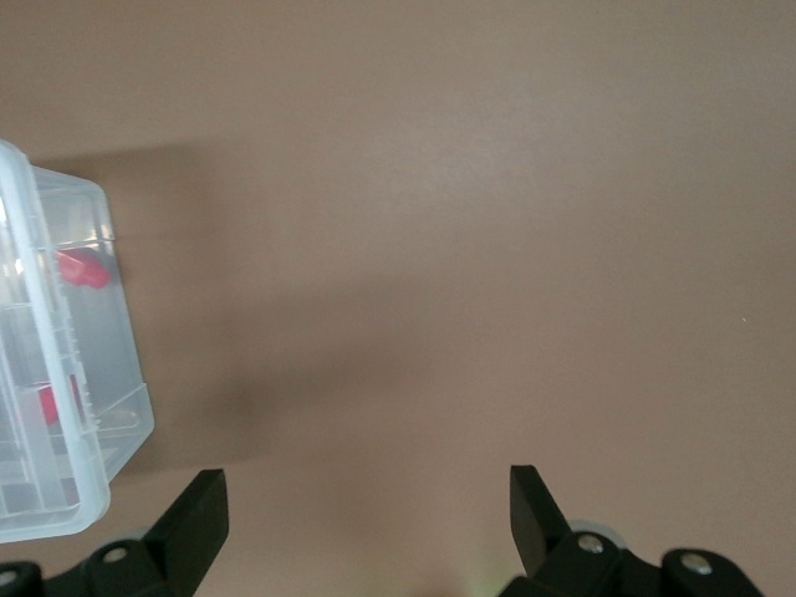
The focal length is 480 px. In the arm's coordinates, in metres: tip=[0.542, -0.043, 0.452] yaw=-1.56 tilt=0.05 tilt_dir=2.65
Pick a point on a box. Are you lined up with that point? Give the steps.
Box: at (76, 411)
Going straight down, the gripper lands at: (397, 291)
Error right in the image ≈ -0.309 m
Error up in the image ≈ -0.090 m
Image right, in the arm's axes = (cos(yaw), sin(yaw)) = (cos(-1.56), sin(-1.56)) = (0.011, -1.000)
Image up, in the arm's axes = (-sin(yaw), cos(yaw)) = (1.000, 0.011)
Move = error right * image right + error up * image up = -0.309 * (0.011, -1.000) + (-0.090) * (1.000, 0.011) = (-0.093, 0.308) m
New position = tip + move = (0.542, -0.043) + (-0.093, 0.308) = (0.449, 0.265) m
Length of the move = sqrt((-0.093)^2 + 0.308^2) = 0.322 m
Lined up (within 0.02 m)? 0.322 >= 0.02, so no
